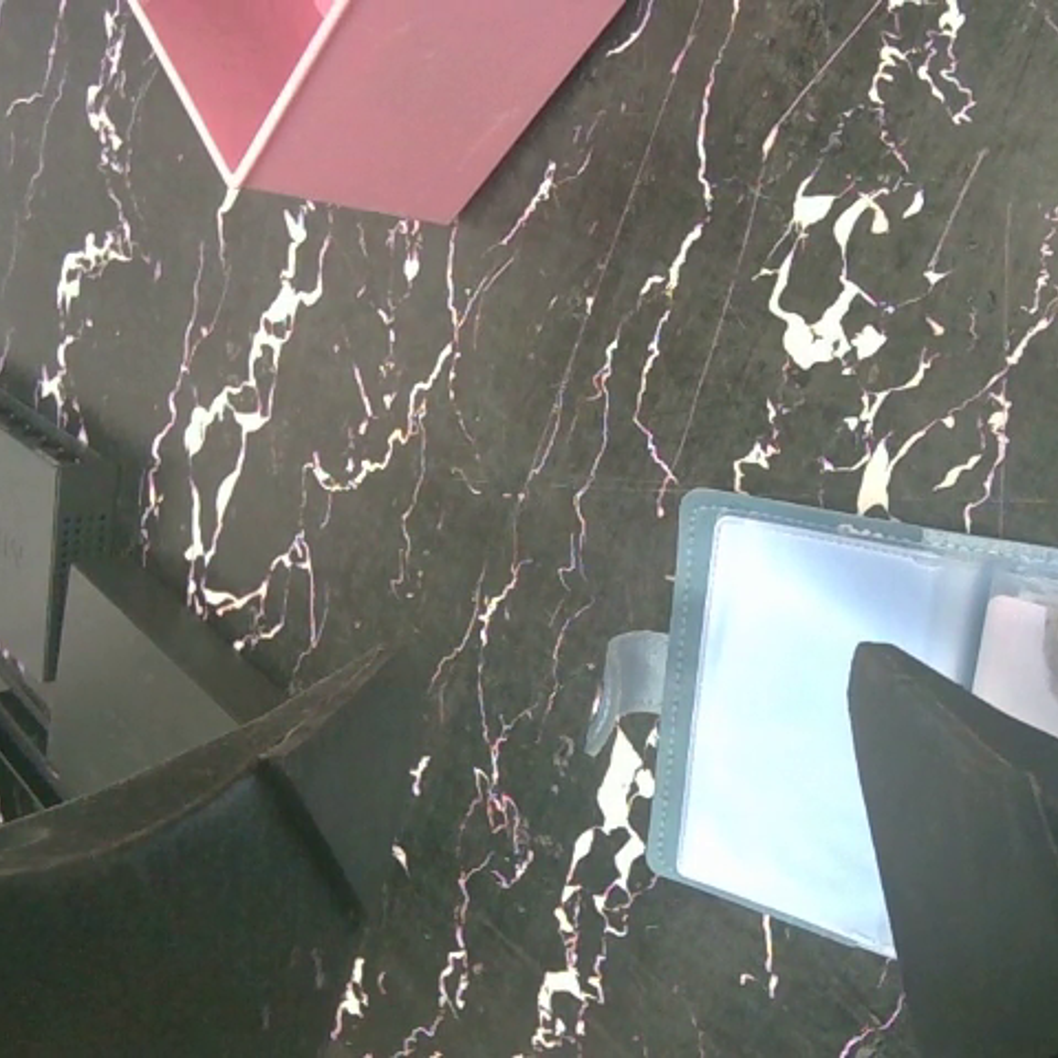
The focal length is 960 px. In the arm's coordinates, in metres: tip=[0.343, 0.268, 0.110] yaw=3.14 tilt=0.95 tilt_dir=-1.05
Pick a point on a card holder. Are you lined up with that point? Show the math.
Card holder: pixel (810, 583)
Spot straight below the gripper: (832, 596)
Error right in the image ~ -0.005 m
Error up in the image ~ 0.002 m
Image right, in the arm's axes = (cos(yaw), sin(yaw)) = (cos(3.14), sin(3.14)) = (-1.000, 0.002)
Image up, in the arm's axes = (-sin(yaw), cos(yaw)) = (-0.002, -1.000)
Move = error right * image right + error up * image up = -0.005 * (-1.000, 0.002) + 0.002 * (-0.002, -1.000) = (0.005, -0.002) m
Target = tip + move = (0.343, 0.268) + (0.005, -0.002) = (0.348, 0.266) m
Distance to move = sqrt(0.005**2 + (-0.002)**2) = 0.005 m
Lined up (within 0.02 m)? 0.005 < 0.02, so yes
